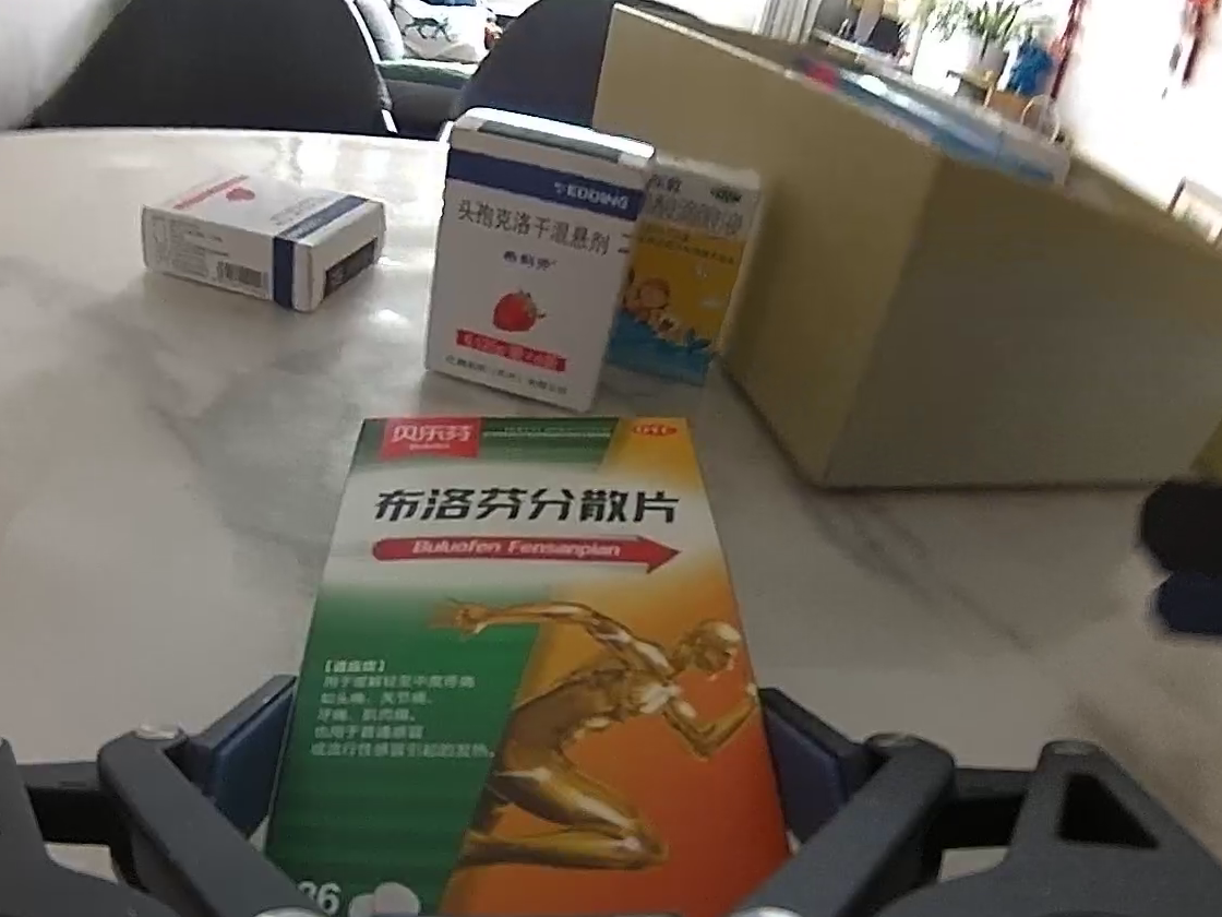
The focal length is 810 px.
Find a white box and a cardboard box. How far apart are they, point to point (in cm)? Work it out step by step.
White box: at (277, 240), depth: about 27.1 cm
Cardboard box: at (525, 709), depth: about 12.7 cm
Offset in the image plane: about 15.6 cm
Depth offset = 27.1 - 12.7 = 14.4 cm
Straight-line distance = sqrt(offset in the image plane^2 + depth offset^2) = sqrt(15.6^2 + 14.4^2) = 21.2 cm
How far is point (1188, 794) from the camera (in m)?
0.17
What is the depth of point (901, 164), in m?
0.19
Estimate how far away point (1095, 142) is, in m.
2.28
